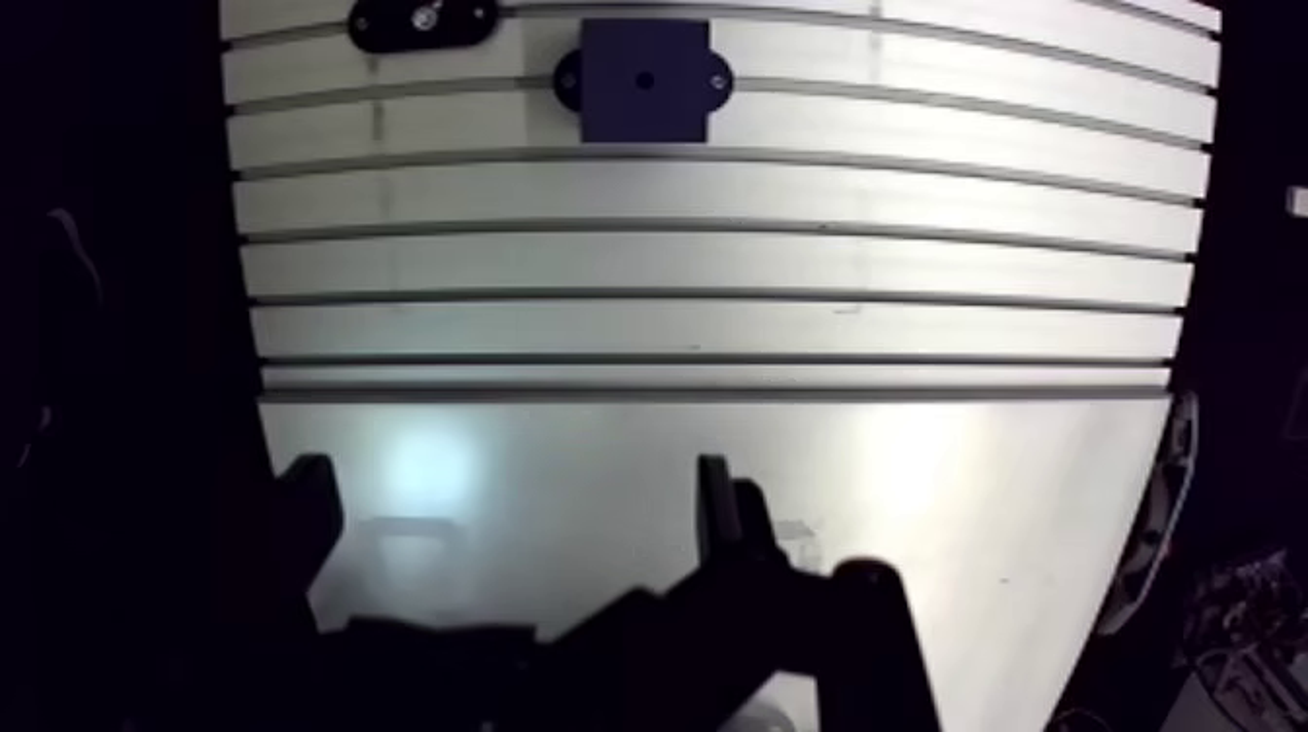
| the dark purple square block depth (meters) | 0.41 |
